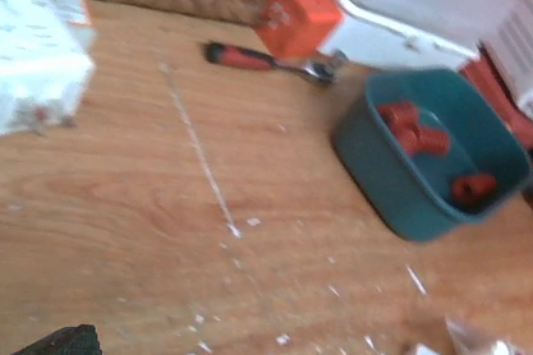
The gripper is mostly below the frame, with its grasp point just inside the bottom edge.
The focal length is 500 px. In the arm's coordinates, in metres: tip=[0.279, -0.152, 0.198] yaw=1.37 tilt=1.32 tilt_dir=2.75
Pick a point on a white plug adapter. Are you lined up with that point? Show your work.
White plug adapter: at (10, 70)
Going straight down, the gripper lands: below the picture
Gap right in the picture ≈ -0.107 m
Gap up in the picture ≈ 0.162 m
Picture right, in the arm's axes = (cos(yaw), sin(yaw)) = (cos(1.37), sin(1.37)) = (0.199, 0.980)
Picture up, in the arm's axes = (-sin(yaw), cos(yaw)) = (-0.980, 0.199)
Move = gap right * picture right + gap up * picture up = -0.107 * (0.199, 0.980) + 0.162 * (-0.980, 0.199) = (-0.180, -0.073) m
New position = tip + move = (0.279, -0.152) + (-0.180, -0.073) = (0.099, -0.225) m
Length of the move = sqrt((-0.180)^2 + (-0.073)^2) = 0.194 m
Lined up (within 0.02 m)? 0.194 >= 0.02, so no
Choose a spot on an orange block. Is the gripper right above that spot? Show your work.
Orange block: at (299, 17)
Going straight down, the gripper lands: below the picture
Gap right in the picture ≈ 0.044 m
Gap up in the picture ≈ 0.392 m
Picture right, in the arm's axes = (cos(yaw), sin(yaw)) = (cos(1.37), sin(1.37)) = (0.199, 0.980)
Picture up, in the arm's axes = (-sin(yaw), cos(yaw)) = (-0.980, 0.199)
Move = gap right * picture right + gap up * picture up = 0.044 * (0.199, 0.980) + 0.392 * (-0.980, 0.199) = (-0.375, 0.121) m
New position = tip + move = (0.279, -0.152) + (-0.375, 0.121) = (-0.096, -0.031) m
Length of the move = sqrt((-0.375)^2 + 0.121^2) = 0.394 m
Lined up (within 0.02 m)? 0.394 >= 0.02, so no
